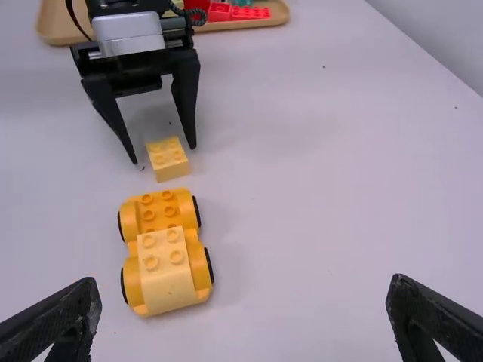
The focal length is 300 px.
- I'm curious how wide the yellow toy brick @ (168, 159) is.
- 0.031 meters
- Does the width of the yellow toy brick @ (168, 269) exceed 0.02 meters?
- yes
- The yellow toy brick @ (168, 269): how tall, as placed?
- 0.043 meters
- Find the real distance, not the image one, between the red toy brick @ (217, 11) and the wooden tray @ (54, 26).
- 0.241 meters
